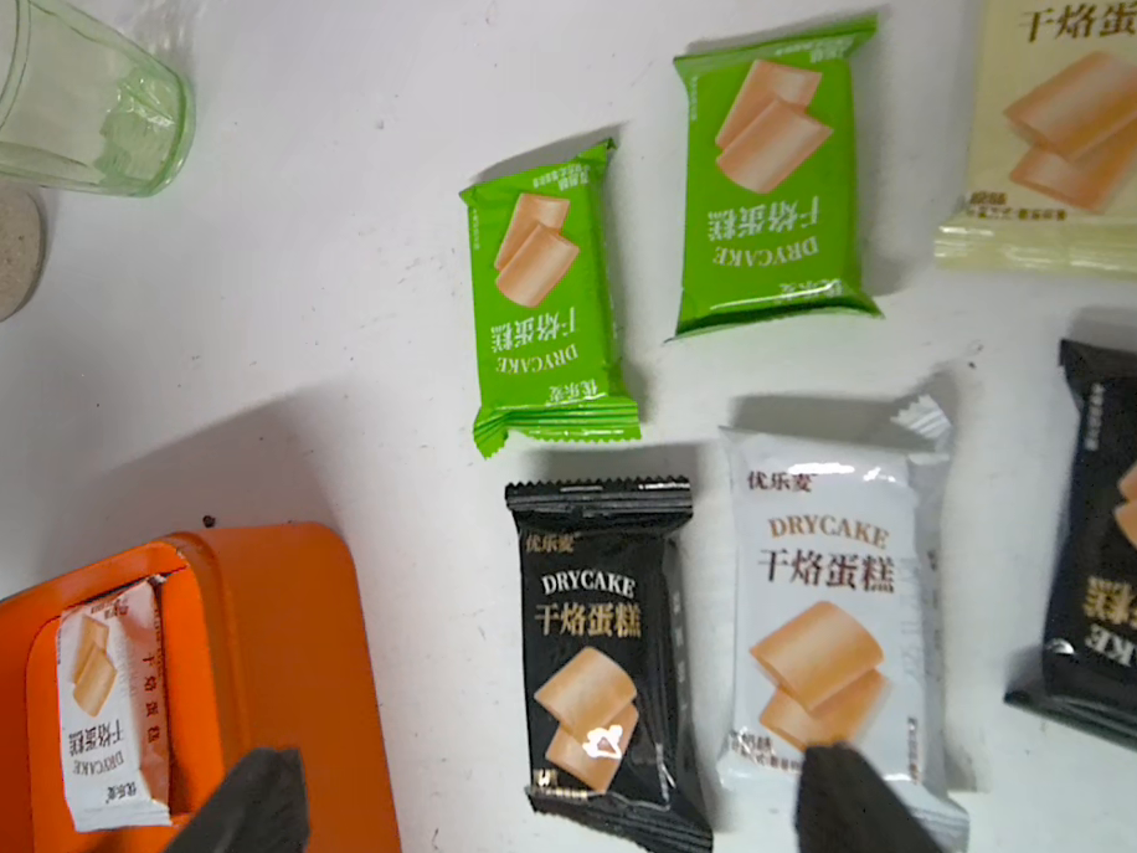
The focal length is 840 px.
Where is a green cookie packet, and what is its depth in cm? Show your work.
Location: (543, 302)
Opposite edges: (532, 170), (556, 439)
Size in pixels = sqrt((556 - 532)^2 + (439 - 170)^2) = 270 px
True size: about 7.5 cm
Depth = focal length * true size / size in pixels = 840 * 7.5 / 270 = 23.3 cm
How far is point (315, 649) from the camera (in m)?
0.255
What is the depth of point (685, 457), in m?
0.230
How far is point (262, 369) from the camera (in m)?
0.315
